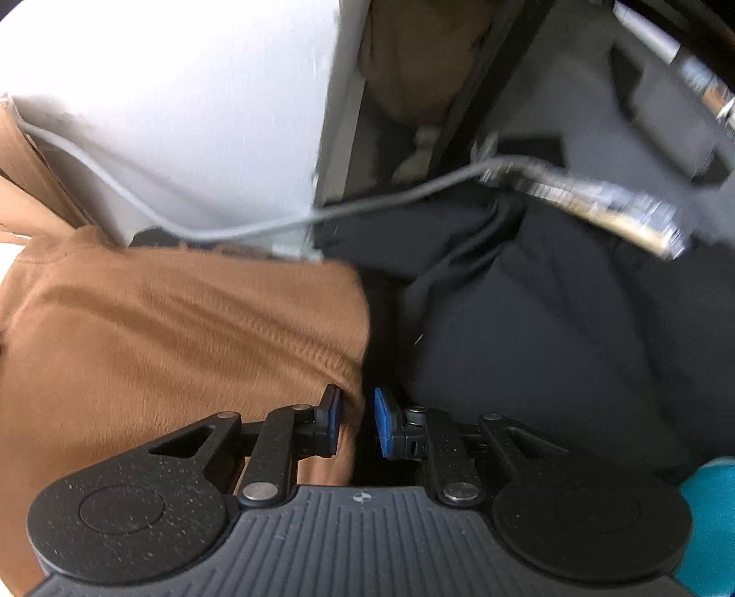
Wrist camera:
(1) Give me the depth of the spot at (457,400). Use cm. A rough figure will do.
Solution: 19 cm, roughly.
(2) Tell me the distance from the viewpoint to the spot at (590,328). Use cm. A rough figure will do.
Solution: That's 18 cm.
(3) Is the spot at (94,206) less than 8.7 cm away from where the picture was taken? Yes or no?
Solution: No
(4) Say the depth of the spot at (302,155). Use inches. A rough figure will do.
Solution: The camera is 7 in from the spot at (302,155).
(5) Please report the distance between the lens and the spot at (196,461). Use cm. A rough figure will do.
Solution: Its depth is about 6 cm.
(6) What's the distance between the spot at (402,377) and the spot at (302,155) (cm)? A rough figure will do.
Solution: That's roughly 15 cm.
